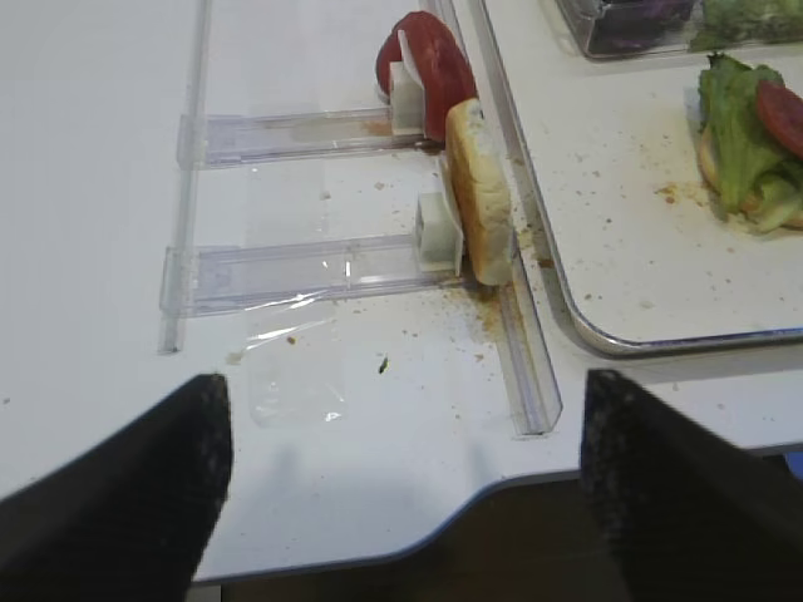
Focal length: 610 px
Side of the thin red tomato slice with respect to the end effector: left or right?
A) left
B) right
B)

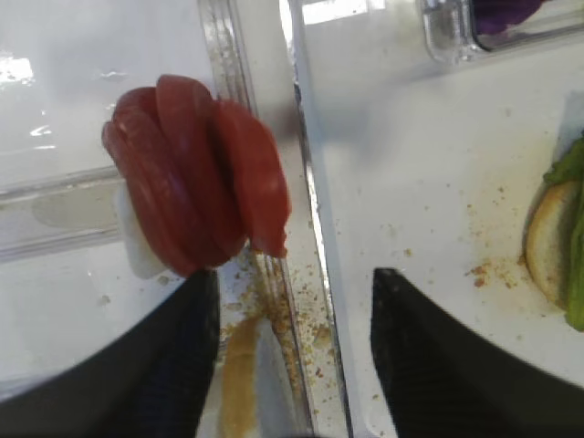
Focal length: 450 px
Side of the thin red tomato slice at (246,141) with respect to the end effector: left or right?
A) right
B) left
B)

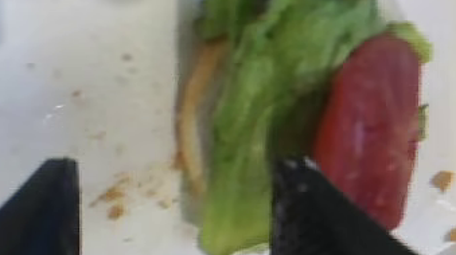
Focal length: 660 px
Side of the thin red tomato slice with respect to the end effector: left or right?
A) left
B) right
B)

